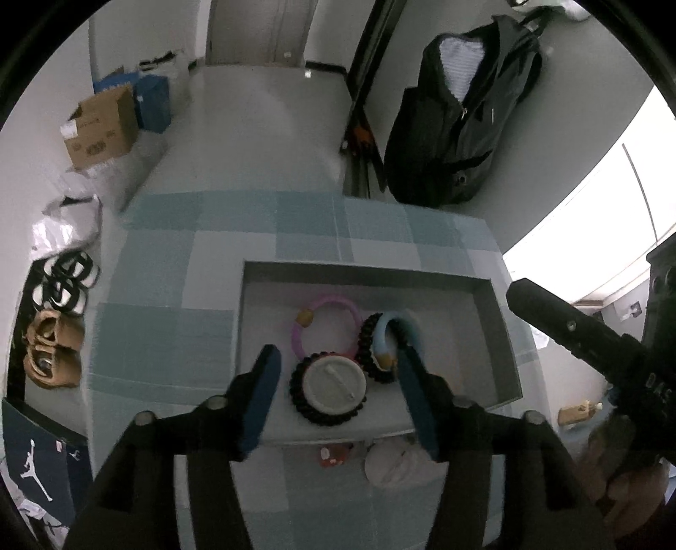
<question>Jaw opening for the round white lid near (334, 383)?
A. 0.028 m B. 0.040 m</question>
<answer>B.</answer>
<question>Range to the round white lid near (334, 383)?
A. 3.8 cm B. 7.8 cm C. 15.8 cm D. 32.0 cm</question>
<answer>C.</answer>
